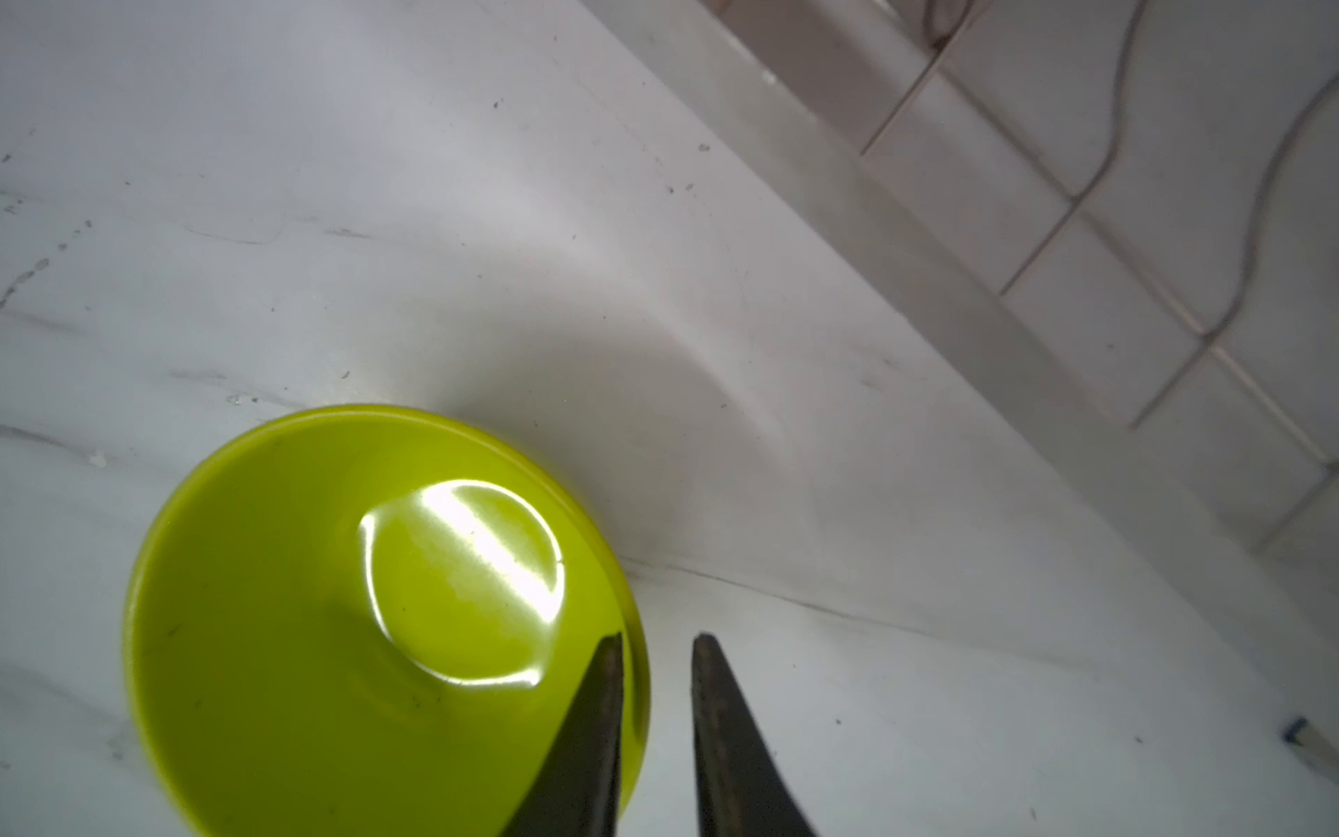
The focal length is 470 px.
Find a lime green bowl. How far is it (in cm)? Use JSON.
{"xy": [363, 616], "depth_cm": 14.1}
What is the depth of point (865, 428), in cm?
13.9
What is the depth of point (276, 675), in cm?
12.3
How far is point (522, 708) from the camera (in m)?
0.141
